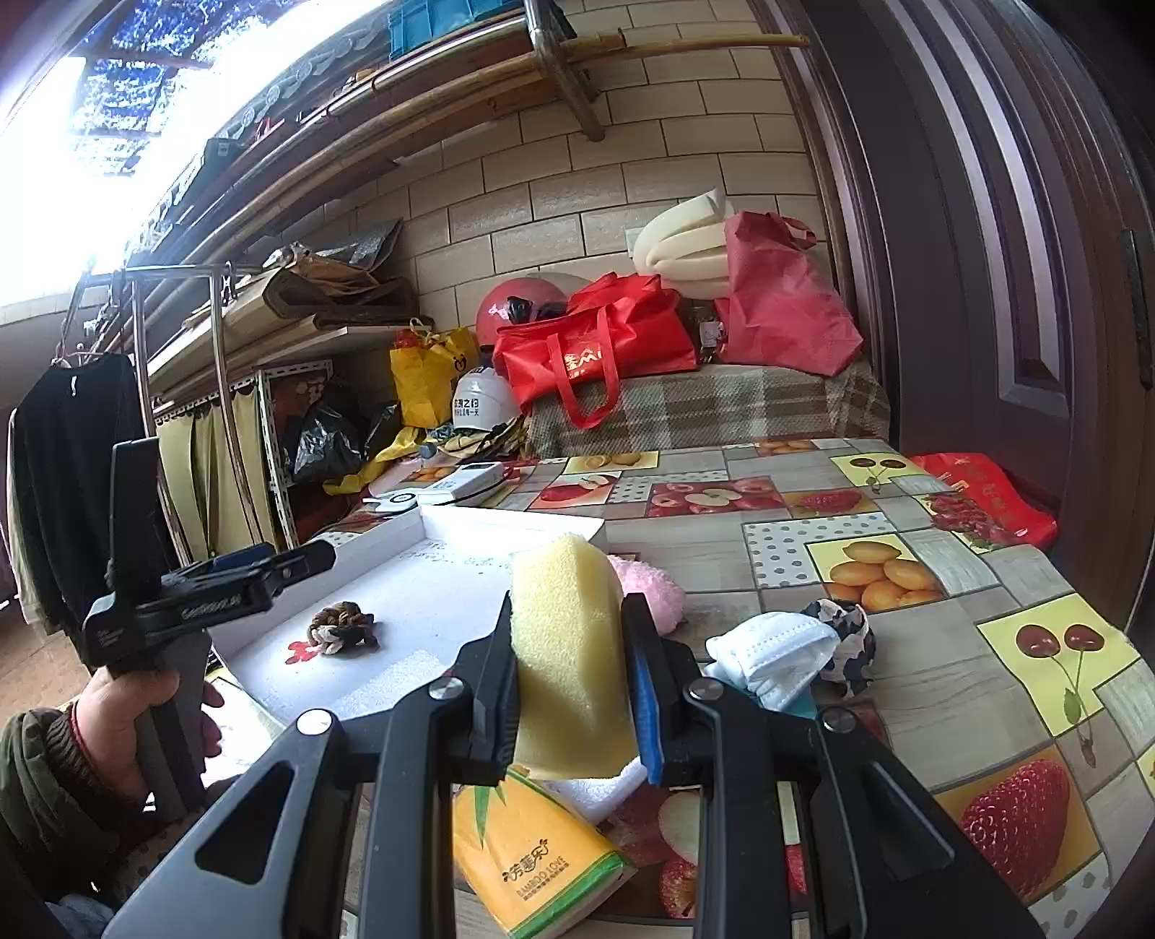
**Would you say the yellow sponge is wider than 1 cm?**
Yes

